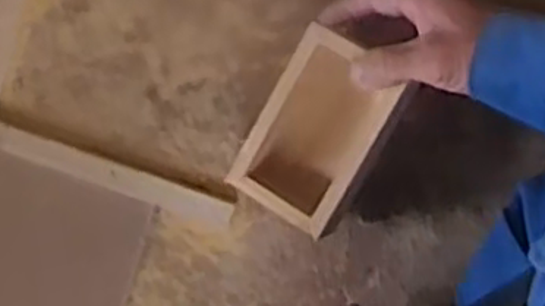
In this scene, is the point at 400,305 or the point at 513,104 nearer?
the point at 513,104

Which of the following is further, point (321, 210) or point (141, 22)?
point (141, 22)

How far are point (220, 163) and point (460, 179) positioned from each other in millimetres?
174

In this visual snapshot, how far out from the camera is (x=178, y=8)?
26.80 inches

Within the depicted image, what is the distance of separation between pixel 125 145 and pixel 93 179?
3.5 cm

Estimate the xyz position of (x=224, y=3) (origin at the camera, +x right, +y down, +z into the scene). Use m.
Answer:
(-0.035, -0.109, 0.673)

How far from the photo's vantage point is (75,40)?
27.24 inches

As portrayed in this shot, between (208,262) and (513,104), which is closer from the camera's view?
(513,104)

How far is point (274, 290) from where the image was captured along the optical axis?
2.269 ft

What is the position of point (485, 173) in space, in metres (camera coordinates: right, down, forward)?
(0.152, 0.015, 0.662)

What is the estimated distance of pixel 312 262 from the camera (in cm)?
68.2

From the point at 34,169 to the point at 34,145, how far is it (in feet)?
0.058

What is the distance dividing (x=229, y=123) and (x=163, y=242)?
10.3 centimetres

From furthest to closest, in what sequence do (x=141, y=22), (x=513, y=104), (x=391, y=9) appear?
(x=141, y=22) → (x=391, y=9) → (x=513, y=104)

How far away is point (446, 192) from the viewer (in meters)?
0.670

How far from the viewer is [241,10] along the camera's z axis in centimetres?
67.1

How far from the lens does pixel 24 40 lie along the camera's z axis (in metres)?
0.692

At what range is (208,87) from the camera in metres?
0.684

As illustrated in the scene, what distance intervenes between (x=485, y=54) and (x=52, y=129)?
328 mm

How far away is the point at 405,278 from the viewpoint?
26.61 inches

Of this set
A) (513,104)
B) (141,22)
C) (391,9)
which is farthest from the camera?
(141,22)

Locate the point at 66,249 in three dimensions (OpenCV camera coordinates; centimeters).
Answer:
(-15.7, 7.4, 70.9)

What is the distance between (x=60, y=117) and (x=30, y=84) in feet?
0.113
